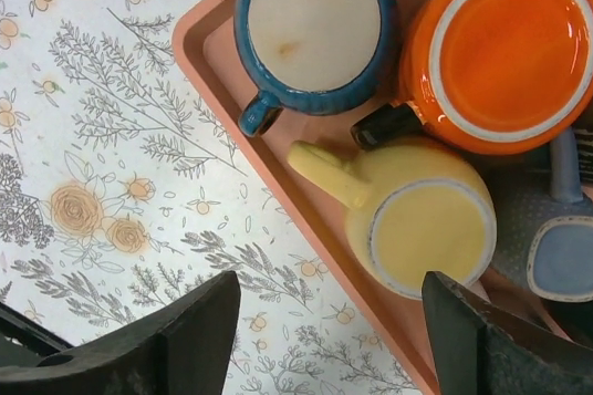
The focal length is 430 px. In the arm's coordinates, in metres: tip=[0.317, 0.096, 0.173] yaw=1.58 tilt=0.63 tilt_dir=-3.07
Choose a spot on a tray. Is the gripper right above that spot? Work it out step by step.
Tray: at (204, 44)
Going straight down, the gripper lands at: (341, 203)
Error right in the picture ≈ -0.083 m
Error up in the picture ≈ 0.102 m
Picture right, in the arm's axes = (cos(yaw), sin(yaw)) = (cos(1.58), sin(1.58)) = (-0.009, 1.000)
Picture up, in the arm's axes = (-sin(yaw), cos(yaw)) = (-1.000, -0.009)
Move = error right * picture right + error up * picture up = -0.083 * (-0.009, 1.000) + 0.102 * (-1.000, -0.009) = (-0.101, -0.084) m
Goal = tip + move = (0.317, 0.096) + (-0.101, -0.084) = (0.216, 0.012) m
Length of the move = sqrt((-0.101)^2 + (-0.084)^2) = 0.131 m
Lined up (within 0.02 m)? 0.131 >= 0.02, so no
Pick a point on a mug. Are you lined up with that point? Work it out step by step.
Mug: at (314, 28)
Going straight down, the gripper lands at: (341, 203)
Error right in the picture ≈ -0.009 m
Error up in the picture ≈ 0.097 m
Picture right, in the arm's axes = (cos(yaw), sin(yaw)) = (cos(1.58), sin(1.58)) = (-0.009, 1.000)
Picture up, in the arm's axes = (-sin(yaw), cos(yaw)) = (-1.000, -0.009)
Move = error right * picture right + error up * picture up = -0.009 * (-0.009, 1.000) + 0.097 * (-1.000, -0.009) = (-0.097, -0.010) m
Goal = tip + move = (0.317, 0.096) + (-0.097, -0.010) = (0.220, 0.086) m
Length of the move = sqrt((-0.097)^2 + (-0.010)^2) = 0.098 m
Lined up (within 0.02 m)? 0.098 >= 0.02, so no
